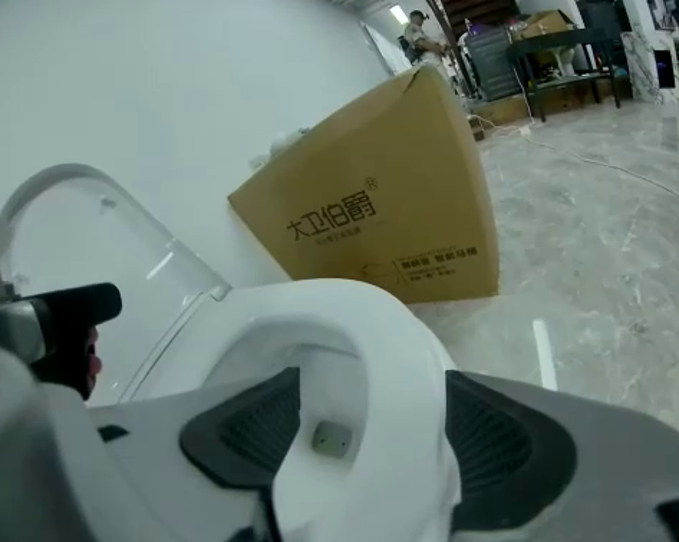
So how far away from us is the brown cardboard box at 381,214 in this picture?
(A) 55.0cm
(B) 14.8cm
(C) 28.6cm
(A) 55.0cm
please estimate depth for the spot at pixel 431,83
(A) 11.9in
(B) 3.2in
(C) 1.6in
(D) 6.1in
(A) 11.9in
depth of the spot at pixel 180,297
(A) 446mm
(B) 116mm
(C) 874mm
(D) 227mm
(A) 446mm
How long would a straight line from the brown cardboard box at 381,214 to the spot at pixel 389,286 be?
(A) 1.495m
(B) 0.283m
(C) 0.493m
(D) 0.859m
(B) 0.283m
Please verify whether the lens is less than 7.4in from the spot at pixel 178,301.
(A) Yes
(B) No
(B) No
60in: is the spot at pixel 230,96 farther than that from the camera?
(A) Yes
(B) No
(B) No
